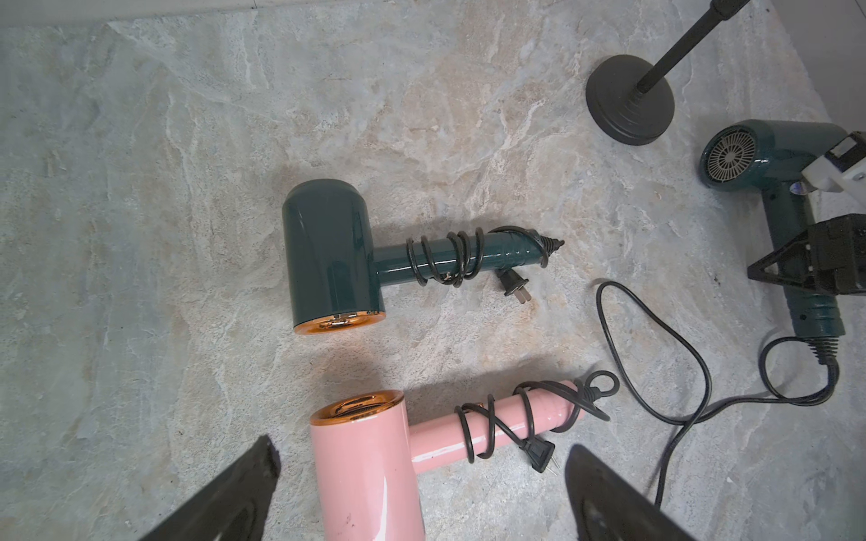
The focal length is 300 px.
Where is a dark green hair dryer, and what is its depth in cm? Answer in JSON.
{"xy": [338, 269], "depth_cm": 23.1}
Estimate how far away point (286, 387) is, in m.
0.267
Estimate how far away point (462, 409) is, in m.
0.250
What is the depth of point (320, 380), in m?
0.272
